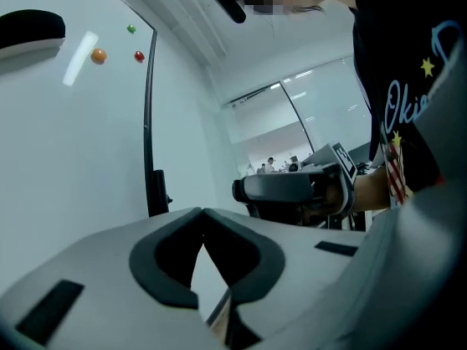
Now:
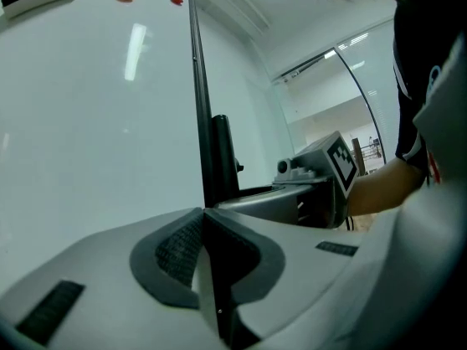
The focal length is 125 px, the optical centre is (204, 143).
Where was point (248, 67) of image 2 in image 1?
[201, 91]
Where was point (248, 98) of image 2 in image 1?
[199, 120]
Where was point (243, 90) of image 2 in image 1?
[195, 113]
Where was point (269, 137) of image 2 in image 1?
[216, 157]
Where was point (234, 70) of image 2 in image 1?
[188, 93]
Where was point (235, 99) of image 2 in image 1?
[186, 121]
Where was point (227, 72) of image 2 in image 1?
[181, 94]
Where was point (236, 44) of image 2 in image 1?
[194, 68]
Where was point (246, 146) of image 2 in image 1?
[194, 167]
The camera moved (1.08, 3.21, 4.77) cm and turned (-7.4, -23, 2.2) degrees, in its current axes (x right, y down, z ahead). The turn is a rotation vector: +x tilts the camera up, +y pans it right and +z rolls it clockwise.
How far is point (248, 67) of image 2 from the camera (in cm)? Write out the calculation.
In image 1: (201, 91)
Lens distortion: too large to triangulate
Depth by eye ~ 162.5 cm
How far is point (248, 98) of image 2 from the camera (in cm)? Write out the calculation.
In image 1: (199, 120)
Lens distortion: small
Without the rotation = (199, 120) rotated by (7.4, 23, -2.2) degrees = (251, 100)
Shift in x = 251 - 248 = 3 px, too small to triangulate
Depth by eye ~ 124.8 cm
